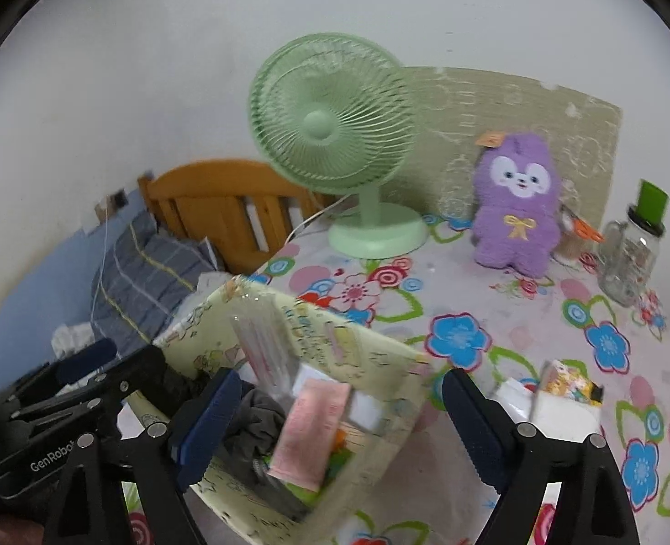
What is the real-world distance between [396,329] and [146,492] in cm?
28.3

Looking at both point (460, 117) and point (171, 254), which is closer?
point (460, 117)

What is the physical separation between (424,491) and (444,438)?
0.05m

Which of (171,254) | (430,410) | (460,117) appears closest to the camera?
(430,410)

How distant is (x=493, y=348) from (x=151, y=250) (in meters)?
1.02

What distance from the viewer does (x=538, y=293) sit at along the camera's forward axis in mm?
302

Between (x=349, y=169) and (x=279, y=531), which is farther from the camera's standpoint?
(x=349, y=169)

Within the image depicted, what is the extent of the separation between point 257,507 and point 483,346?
25.5 centimetres

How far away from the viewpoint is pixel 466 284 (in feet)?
1.11

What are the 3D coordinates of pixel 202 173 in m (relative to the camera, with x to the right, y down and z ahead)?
(-0.392, -0.300, 0.735)

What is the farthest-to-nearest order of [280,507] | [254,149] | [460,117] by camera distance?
1. [254,149]
2. [460,117]
3. [280,507]

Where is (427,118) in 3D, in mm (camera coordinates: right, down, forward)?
(153, -263, 406)

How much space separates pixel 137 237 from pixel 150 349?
1.01m

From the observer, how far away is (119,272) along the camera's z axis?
798mm

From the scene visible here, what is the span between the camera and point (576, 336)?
23.6cm

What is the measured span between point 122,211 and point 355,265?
1.13 meters

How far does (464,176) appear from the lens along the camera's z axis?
43.3cm

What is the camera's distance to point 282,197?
656mm

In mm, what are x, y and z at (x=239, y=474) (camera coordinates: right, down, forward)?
(-76, 155, 168)

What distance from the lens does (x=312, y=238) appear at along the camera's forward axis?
48.8 centimetres

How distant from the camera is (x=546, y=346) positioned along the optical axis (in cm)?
23.9

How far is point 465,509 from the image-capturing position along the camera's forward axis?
0.14m

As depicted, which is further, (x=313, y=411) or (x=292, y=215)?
(x=292, y=215)
